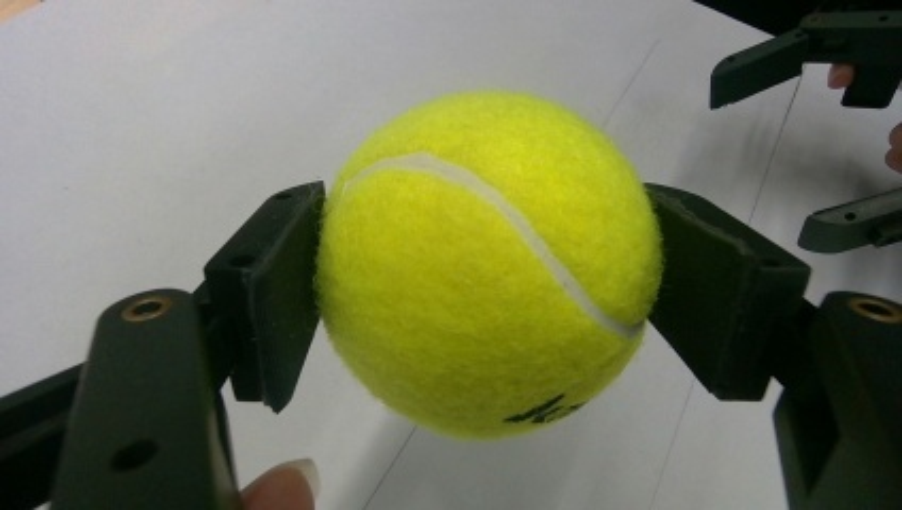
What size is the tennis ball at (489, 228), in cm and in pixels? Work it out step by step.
Real size ≈ 6.8 cm
Endpoints: (489, 92), (489, 436)
Size in the image = 436 - 92 = 344 px
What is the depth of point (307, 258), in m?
0.095
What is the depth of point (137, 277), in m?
0.189
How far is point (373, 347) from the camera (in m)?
0.086
